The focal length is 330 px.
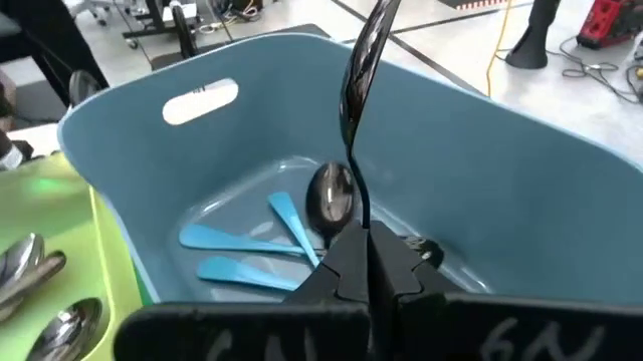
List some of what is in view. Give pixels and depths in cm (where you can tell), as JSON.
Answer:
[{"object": "dark-handled metal spoon", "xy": [358, 74]}, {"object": "teal-handled spoons", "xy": [215, 238], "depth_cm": 26.2}]

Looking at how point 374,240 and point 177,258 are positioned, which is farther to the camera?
point 177,258

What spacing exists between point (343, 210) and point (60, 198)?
242 millimetres

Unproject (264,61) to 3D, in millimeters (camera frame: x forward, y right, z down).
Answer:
(277, -51, -103)

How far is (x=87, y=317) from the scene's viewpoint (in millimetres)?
212

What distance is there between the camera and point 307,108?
0.29m

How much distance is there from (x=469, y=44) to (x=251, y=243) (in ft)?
9.23

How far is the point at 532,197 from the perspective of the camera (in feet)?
0.57

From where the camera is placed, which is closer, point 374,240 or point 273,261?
point 374,240

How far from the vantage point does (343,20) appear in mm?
3086

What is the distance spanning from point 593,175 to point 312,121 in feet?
0.67

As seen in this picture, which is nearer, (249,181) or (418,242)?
(418,242)

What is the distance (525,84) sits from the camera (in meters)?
2.07

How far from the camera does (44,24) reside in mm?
574

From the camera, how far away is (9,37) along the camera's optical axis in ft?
1.84

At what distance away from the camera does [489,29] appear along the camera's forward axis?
8.947 ft

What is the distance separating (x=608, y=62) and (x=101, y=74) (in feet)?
9.42

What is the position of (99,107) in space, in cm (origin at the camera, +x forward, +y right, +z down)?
(20.5, -14.3, -4.7)
